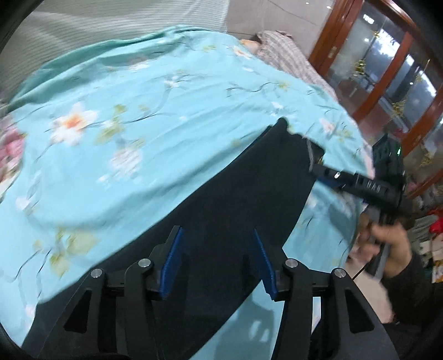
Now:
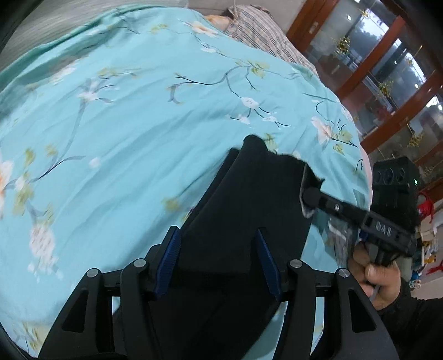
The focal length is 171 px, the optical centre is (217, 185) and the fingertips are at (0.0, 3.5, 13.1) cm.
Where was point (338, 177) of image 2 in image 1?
[340, 157]
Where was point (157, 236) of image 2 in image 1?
[221, 160]
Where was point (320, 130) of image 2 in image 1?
[325, 125]
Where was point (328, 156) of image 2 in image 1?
[332, 144]
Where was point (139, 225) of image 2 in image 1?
[213, 151]
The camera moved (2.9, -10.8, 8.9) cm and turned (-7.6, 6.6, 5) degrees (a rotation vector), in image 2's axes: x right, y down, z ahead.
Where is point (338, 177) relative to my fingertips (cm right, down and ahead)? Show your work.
Match in image 1: (340, 157)
Lens distortion: too large to triangulate
Estimated depth ≈ 22.4 cm
Right of the camera ≈ 19.4 cm
Down from the camera ≈ -1.4 cm
Offset = (right, down, depth) - fingertips = (19.4, -1.4, 22.4) - (0.0, 3.5, 13.1) = (19.4, -4.9, 9.3) cm
Is that point where the fingertips would close? no
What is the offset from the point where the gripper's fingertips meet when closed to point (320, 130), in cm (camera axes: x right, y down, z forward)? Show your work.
Match in image 1: (325, 125)
Lens distortion: too large to triangulate
Estimated depth ≈ 21.9 cm
Right of the camera ≈ 15.9 cm
Down from the camera ≈ -8.5 cm
Offset = (right, down, depth) - fingertips = (15.9, -8.5, 21.9) - (0.0, 3.5, 13.1) = (15.9, -12.0, 8.8) cm
Is that point where the fingertips would close? no
